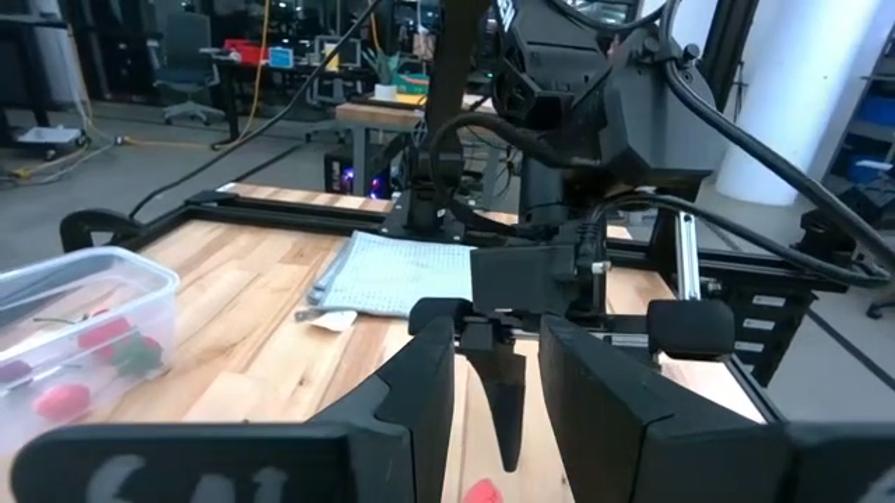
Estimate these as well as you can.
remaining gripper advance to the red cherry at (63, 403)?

0.176 metres

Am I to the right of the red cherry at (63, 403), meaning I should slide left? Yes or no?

Yes

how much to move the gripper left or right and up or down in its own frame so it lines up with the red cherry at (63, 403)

Left by 0.297 metres and down by 0.158 metres

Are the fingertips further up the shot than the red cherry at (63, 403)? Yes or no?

Yes

